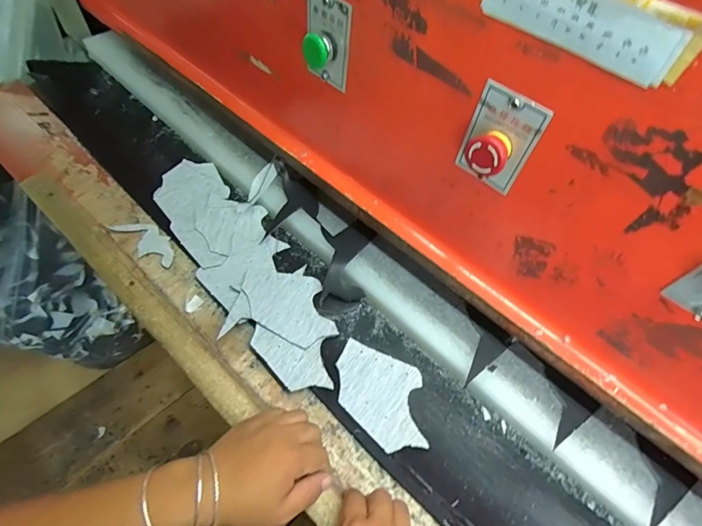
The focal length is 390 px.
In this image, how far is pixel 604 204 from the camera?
31.8cm

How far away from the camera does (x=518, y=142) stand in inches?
13.19

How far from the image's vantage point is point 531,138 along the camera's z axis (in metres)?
0.325

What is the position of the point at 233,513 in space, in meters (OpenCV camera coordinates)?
(-0.094, 0.202, 0.312)

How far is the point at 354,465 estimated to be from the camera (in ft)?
1.367

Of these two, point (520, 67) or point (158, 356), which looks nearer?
point (520, 67)

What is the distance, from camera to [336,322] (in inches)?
20.49

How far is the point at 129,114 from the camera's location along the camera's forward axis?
27.35 inches

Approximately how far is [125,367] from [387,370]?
111.5 centimetres

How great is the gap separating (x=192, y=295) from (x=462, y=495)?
39.5 cm

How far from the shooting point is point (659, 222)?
29.7 cm

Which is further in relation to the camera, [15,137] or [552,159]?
[15,137]

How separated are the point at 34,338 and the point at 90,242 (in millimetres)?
772

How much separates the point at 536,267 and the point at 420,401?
0.208 m

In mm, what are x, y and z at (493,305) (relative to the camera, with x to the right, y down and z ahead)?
(167, 50, 454)

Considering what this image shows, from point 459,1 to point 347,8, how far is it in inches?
4.84

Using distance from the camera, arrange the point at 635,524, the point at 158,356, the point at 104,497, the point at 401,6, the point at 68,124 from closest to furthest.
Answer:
the point at 104,497 < the point at 401,6 < the point at 635,524 < the point at 68,124 < the point at 158,356

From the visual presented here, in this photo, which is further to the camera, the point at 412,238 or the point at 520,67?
the point at 412,238

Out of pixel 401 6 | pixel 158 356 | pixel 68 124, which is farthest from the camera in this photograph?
pixel 158 356

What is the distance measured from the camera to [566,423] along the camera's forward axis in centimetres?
44.2

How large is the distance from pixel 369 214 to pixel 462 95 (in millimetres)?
200

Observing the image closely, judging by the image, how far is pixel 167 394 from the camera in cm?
124.7

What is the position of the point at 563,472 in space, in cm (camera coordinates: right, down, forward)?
(24.4, 24.0, 44.3)
